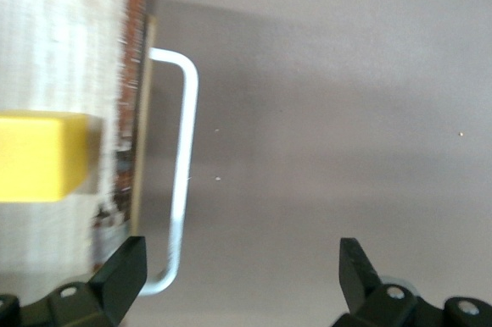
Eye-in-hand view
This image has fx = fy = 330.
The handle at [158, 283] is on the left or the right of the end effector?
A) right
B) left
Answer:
B)
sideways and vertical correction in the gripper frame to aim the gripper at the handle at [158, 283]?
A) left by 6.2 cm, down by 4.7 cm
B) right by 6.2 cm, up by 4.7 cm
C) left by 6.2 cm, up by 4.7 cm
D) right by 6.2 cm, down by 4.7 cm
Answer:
A)
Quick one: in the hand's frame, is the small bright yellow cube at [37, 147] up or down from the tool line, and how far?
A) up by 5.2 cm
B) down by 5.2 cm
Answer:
A)
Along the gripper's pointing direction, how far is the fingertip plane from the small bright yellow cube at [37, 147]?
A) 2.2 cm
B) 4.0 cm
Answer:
A)
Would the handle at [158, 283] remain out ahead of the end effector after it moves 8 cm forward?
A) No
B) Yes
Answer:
A)
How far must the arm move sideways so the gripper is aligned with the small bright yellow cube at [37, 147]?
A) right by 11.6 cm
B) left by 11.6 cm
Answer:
B)
